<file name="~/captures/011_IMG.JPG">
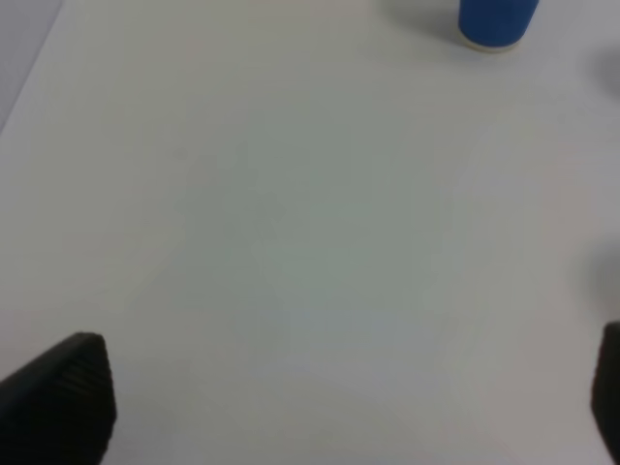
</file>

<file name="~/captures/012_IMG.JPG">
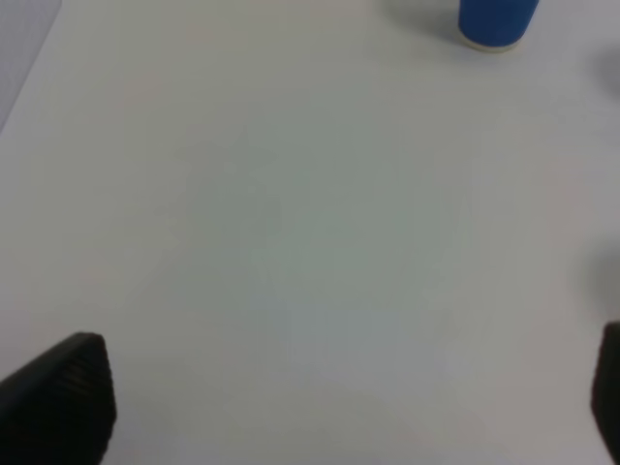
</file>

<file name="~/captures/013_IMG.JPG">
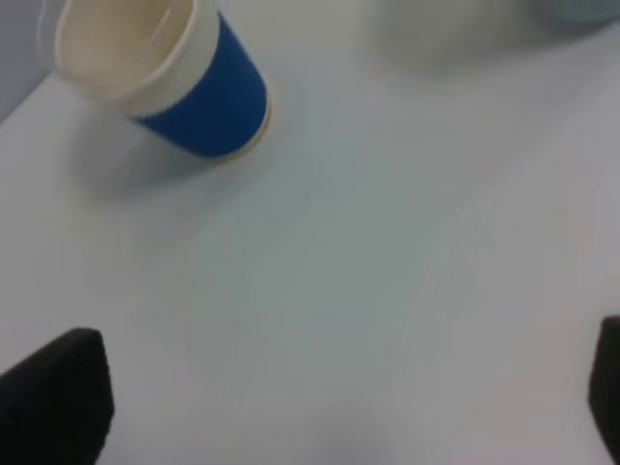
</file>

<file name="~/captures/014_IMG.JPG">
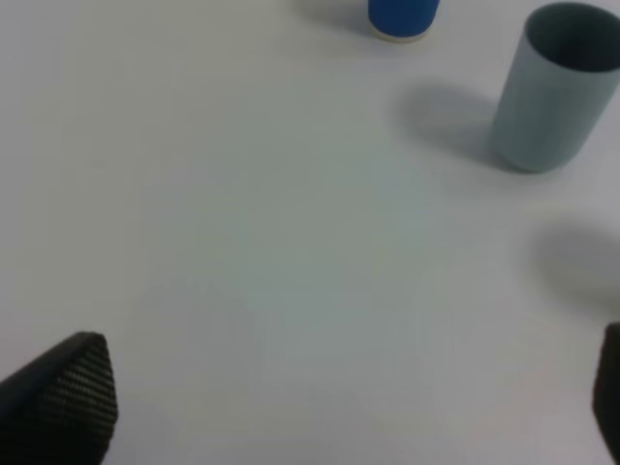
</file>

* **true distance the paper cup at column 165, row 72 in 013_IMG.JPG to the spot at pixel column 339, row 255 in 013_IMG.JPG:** 0.10 meters
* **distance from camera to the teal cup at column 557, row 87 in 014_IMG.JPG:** 0.33 meters
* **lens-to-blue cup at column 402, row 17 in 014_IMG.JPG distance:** 0.44 meters
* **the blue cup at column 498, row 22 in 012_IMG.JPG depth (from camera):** 0.43 meters
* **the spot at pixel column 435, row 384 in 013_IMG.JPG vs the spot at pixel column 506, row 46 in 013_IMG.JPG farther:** the spot at pixel column 506, row 46 in 013_IMG.JPG
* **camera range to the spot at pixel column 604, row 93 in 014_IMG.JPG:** 0.33 meters
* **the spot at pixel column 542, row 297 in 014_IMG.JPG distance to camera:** 0.35 meters
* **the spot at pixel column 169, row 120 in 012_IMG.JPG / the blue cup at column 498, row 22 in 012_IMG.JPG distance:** 0.25 meters
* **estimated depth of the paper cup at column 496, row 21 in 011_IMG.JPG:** 0.43 meters
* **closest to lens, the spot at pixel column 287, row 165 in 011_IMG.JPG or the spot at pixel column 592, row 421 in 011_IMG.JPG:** the spot at pixel column 592, row 421 in 011_IMG.JPG
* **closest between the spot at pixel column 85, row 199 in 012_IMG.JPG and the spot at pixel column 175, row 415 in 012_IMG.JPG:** the spot at pixel column 175, row 415 in 012_IMG.JPG
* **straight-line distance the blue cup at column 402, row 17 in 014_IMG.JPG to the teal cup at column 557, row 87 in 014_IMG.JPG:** 0.15 meters
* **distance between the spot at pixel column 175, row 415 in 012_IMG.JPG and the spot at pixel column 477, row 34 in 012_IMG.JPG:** 0.34 meters
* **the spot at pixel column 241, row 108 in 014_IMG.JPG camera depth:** 0.43 meters
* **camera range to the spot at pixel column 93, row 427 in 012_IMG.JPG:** 0.11 meters
